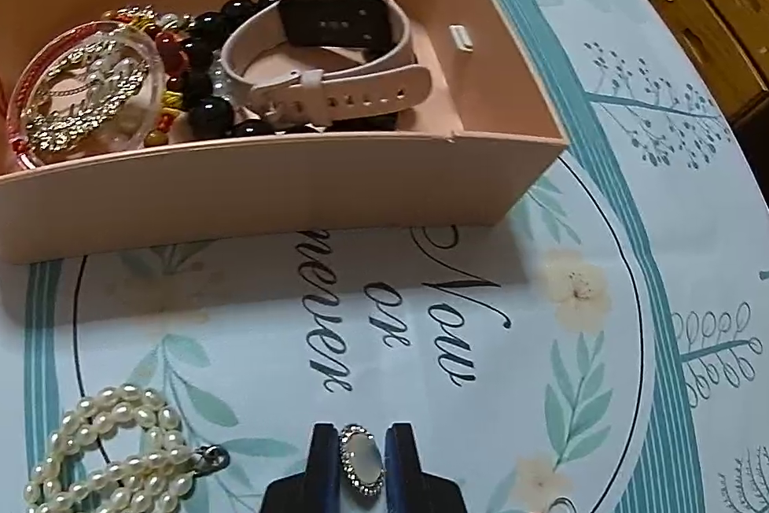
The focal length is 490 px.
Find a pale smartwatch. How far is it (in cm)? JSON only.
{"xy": [332, 53], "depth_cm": 16.9}
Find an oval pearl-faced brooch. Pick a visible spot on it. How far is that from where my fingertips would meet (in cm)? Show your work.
Where the fingertips would meet: pixel (351, 445), depth ~ 13.1 cm
Oval pearl-faced brooch: pixel (361, 459), depth ~ 12.7 cm
Forward = object depth - fingertip depth = 12.7 - 13.1 = -0.4 cm
Right of the fingertips ~ 0.3 cm
Down from the fingertips ~ 0.3 cm
Total distance = sqrt(forward**2 + right**2 + down**2) = sqrt((-0.4)**2 + 0.3**2 + 0.3**2) = 0.6 cm
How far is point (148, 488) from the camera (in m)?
0.114
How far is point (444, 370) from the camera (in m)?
0.141
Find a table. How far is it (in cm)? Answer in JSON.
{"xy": [513, 399], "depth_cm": 14.3}
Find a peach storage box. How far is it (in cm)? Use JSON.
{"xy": [214, 194], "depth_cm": 11.7}
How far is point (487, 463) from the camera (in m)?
0.135
